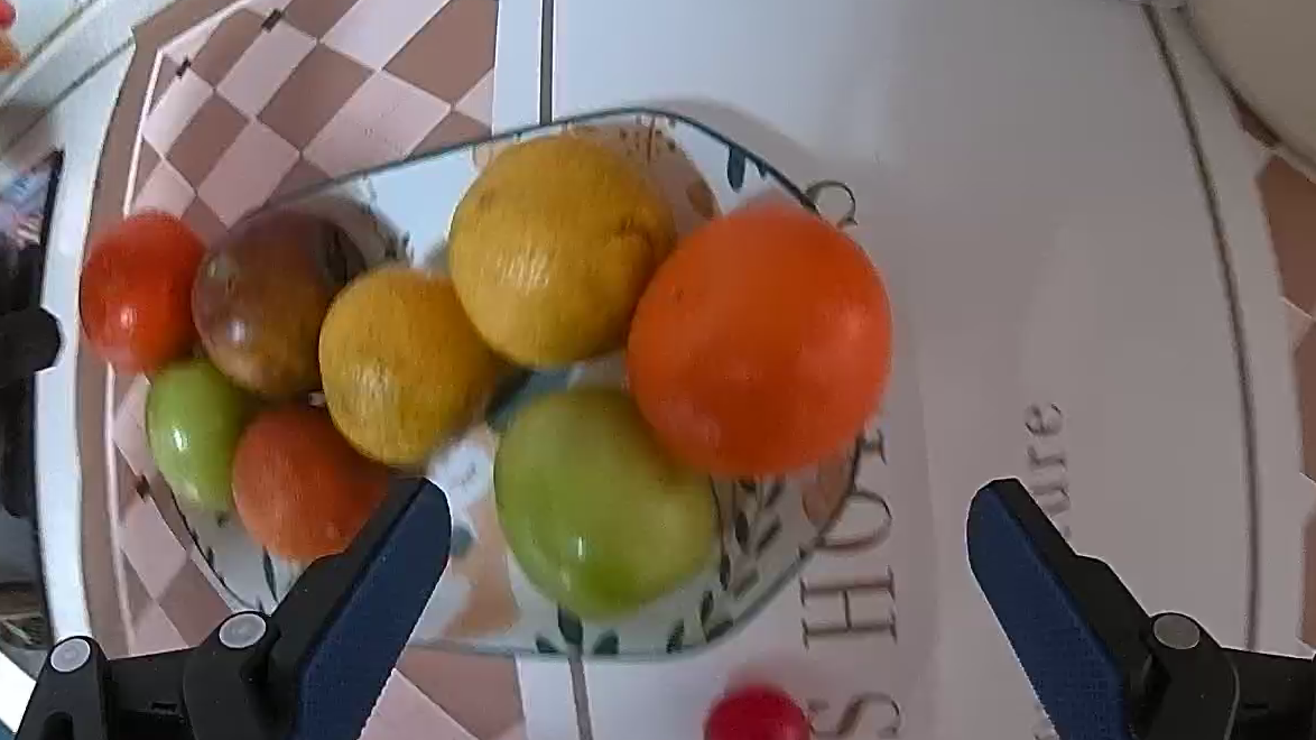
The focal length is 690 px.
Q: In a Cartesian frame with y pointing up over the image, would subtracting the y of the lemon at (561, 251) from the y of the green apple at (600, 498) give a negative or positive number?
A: negative
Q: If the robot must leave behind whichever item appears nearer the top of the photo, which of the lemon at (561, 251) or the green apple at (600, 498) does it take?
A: the green apple
